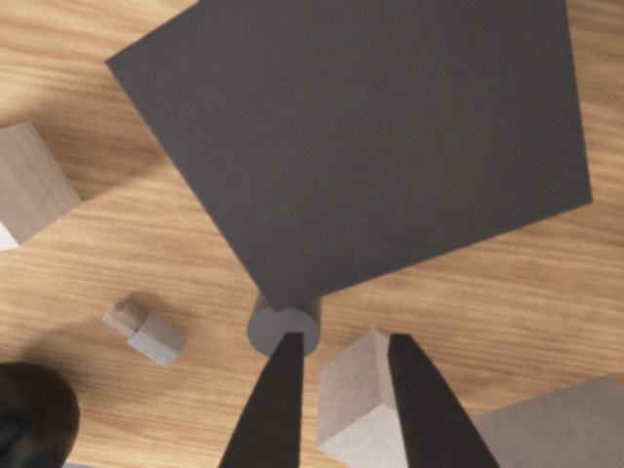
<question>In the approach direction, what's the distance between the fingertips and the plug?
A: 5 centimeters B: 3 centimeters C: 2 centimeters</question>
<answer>B</answer>
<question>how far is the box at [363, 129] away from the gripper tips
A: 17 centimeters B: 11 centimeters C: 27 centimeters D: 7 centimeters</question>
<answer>D</answer>
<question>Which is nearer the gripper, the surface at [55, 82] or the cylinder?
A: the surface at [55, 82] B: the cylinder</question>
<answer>B</answer>
